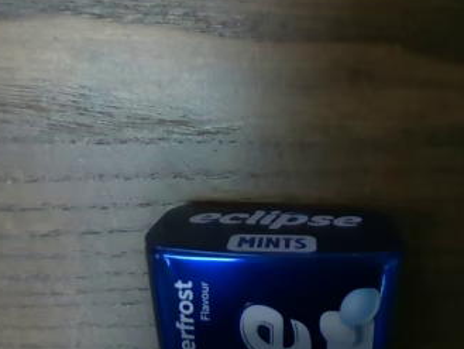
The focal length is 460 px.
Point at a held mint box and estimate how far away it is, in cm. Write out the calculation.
Pixel: (275, 339)
Edge pixels: (160, 334), (387, 334)
Size in the image = 387 - 160 = 227 px
Physical size ≈ 3.7 cm
Depth = focal length × physical size / size in the image = 460 × 3.7 / 227 = 7.5 cm
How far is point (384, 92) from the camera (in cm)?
8.4
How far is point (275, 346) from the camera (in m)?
0.074
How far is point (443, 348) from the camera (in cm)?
10.0
